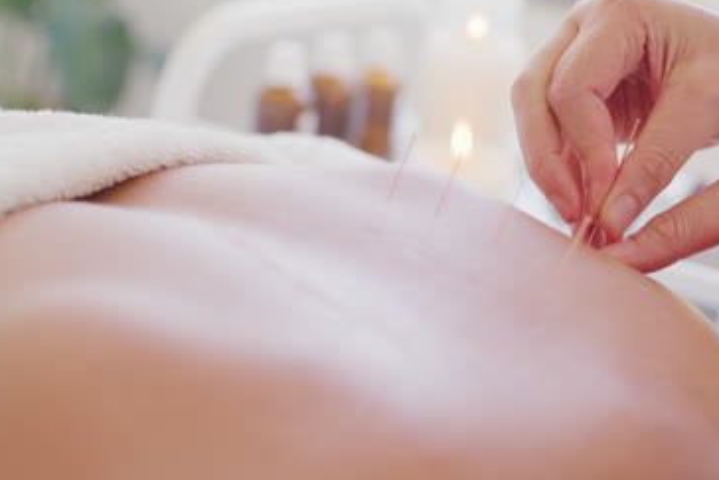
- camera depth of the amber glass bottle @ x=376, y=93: 106.8cm
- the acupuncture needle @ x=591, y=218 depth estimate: 61.0cm
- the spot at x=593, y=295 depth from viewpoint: 54.6cm
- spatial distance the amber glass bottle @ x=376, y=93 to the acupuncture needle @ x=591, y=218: 47.3cm
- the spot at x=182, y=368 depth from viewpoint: 46.7cm
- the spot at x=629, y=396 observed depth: 49.5cm
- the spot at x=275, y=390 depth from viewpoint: 46.5cm
